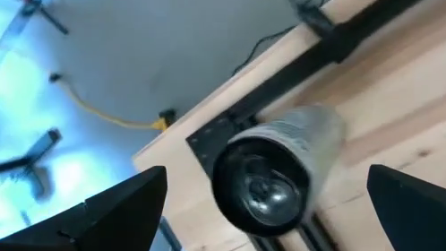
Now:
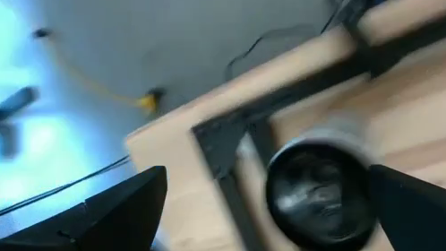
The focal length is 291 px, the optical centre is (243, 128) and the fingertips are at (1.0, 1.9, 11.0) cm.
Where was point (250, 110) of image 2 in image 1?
[236, 112]
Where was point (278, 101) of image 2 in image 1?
[260, 99]
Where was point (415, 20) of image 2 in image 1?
out of view
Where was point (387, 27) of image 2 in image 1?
[347, 11]
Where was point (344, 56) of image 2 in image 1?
[310, 46]
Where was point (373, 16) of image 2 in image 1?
[331, 3]
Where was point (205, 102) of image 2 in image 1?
[198, 112]
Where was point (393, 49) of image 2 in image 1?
[353, 32]
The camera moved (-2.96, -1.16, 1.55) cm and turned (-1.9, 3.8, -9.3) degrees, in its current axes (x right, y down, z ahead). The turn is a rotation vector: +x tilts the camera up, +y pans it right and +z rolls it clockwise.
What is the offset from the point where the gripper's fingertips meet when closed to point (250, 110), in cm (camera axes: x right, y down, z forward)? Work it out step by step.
Same point in image 1: (236, 112)
Lens distortion: small
Without the rotation = (236, 112) rotated by (1.9, -3.8, 9.3) degrees = (220, 100)
Parallax in x = 220 - 250 = -30 px
Pixels from centre = 220 - 243 = -23 px
Depth = (focal length * move right - pixels from centre * move ahead) / parallax = (291 * (-2.96) - (-23) * 1.55) / (-30) = (-861.36 - (-35.65)) / (-30) = -825.71 / (-30) = 27.5 cm
Right of the camera = (x - centre x) * depth / focal length = (250 - 243) * 27.5 / 291 = 0.7 cm
Down from the camera = (y - centre y) * depth / focal length = (110 - 128) * 27.5 / 291 = -1.7 cm
From the fingertips = (right, down, depth) - fingertips = (0.7, -1.7, 27.5) - (1.0, 1.9, 11.0) = (-0.3, -3.6, 16.5) cm
Is that point where the fingertips would close? no
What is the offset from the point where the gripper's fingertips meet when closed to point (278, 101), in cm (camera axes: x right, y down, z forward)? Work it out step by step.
Same point in image 1: (260, 99)
Lens distortion: small
Without the rotation = (260, 99) rotated by (1.9, -3.8, 9.3) degrees = (246, 91)
Parallax in x = 246 - 278 = -32 px
Pixels from centre = 246 - 243 = 3 px
Depth = (focal length * move right - pixels from centre * move ahead) / parallax = (291 * (-2.96) - 3 * 1.55) / (-32) = (-861.36 - 4.65) / (-32) = -866.01 / (-32) = 27.1 cm
Right of the camera = (x - centre x) * depth / focal length = (278 - 243) * 27.1 / 291 = 3.3 cm
Down from the camera = (y - centre y) * depth / focal length = (101 - 128) * 27.1 / 291 = -2.5 cm
From the fingertips = (right, down, depth) - fingertips = (3.3, -2.5, 27.1) - (1.0, 1.9, 11.0) = (2.3, -4.4, 16.1) cm
Is that point where the fingertips would close? no
